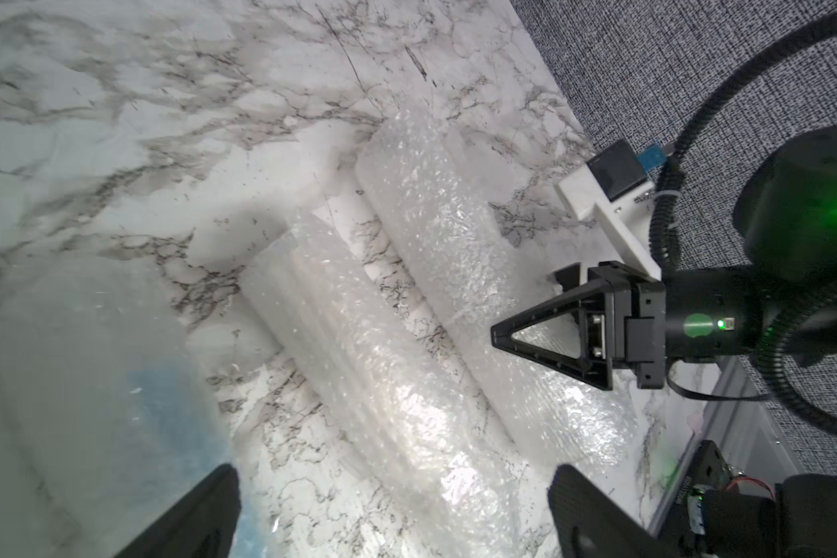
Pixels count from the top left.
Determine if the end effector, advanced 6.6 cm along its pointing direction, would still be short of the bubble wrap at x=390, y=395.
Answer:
Yes.
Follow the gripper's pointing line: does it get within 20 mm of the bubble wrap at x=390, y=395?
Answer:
No.
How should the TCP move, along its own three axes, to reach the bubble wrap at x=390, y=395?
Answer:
Right: 0.1 cm; down: 5.1 cm; forward: 8.7 cm.
